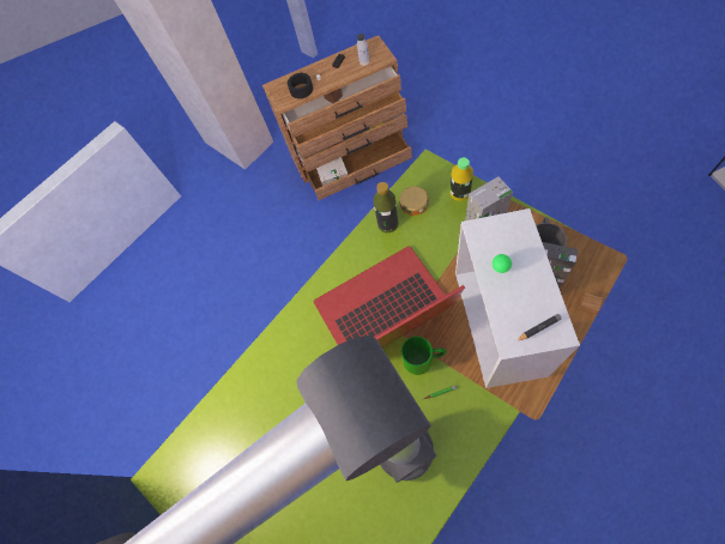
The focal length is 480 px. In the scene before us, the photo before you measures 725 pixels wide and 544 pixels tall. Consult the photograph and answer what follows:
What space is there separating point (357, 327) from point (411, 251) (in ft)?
0.88

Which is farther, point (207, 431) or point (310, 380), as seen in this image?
point (207, 431)

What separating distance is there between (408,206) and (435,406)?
56.1 centimetres

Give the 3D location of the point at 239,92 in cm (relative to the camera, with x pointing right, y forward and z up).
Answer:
(-58.7, 225.5, 85.2)

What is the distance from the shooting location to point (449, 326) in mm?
1244

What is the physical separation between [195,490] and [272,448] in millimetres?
132

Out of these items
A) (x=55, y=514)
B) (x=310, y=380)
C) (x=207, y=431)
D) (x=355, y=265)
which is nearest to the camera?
(x=310, y=380)

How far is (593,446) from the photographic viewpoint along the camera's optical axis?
1811mm

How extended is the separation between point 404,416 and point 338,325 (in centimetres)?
82.0

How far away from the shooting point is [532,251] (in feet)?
3.30

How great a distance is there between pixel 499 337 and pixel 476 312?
1.006 feet

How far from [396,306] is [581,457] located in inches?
43.09

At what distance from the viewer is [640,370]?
6.243 ft

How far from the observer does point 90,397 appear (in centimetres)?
215.3

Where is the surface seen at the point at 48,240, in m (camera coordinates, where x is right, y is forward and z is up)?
(-1.382, 2.097, 0.140)

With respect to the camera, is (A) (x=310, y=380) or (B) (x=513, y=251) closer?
(A) (x=310, y=380)

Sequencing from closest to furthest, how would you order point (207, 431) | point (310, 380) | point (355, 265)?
point (310, 380), point (207, 431), point (355, 265)

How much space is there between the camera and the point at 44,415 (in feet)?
7.04

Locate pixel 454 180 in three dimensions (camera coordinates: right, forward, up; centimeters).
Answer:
(25.8, 132.3, 25.6)

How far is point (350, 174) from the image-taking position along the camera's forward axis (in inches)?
93.27

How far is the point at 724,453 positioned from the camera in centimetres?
174.7

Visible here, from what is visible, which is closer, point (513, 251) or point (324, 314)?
point (513, 251)

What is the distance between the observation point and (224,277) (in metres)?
2.33
